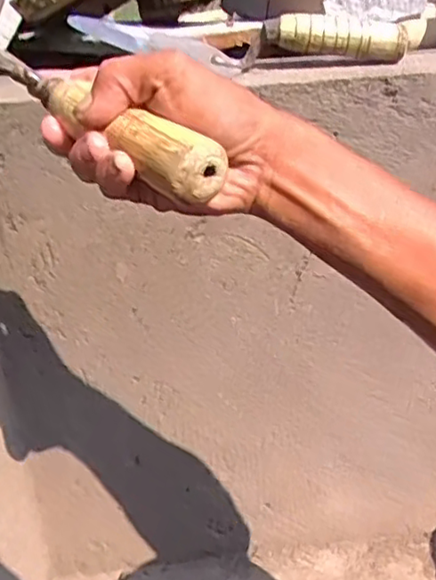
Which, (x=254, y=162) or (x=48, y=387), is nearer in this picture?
(x=254, y=162)

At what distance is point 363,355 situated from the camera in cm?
67.3

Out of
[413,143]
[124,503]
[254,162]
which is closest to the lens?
[254,162]

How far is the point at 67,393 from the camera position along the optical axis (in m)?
0.65

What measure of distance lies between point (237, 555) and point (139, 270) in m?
0.36

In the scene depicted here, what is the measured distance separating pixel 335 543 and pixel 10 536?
1.193 feet

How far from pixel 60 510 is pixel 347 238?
50.5cm

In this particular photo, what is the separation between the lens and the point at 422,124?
56.8 centimetres

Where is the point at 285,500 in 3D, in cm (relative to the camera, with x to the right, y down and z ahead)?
(7.6, 23.6, 73.3)

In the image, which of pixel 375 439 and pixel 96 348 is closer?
pixel 96 348

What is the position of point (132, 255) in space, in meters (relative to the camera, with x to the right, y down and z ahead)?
(-0.078, -0.031, 0.597)

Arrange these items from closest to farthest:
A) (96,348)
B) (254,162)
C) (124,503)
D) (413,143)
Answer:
(254,162) → (413,143) → (96,348) → (124,503)

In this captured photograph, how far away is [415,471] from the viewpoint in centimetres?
74.2

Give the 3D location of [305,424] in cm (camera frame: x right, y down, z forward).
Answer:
(9.5, 14.5, 70.1)

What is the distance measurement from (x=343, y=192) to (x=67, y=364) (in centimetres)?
39.7

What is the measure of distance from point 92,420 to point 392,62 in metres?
0.45

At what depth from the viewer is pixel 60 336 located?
2.051ft

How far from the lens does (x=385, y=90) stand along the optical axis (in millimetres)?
553

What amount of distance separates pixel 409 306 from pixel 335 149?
9.0 centimetres

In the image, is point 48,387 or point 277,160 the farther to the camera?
point 48,387

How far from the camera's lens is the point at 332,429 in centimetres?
70.9

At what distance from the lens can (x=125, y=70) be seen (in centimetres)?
30.1

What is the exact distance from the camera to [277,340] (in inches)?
25.71
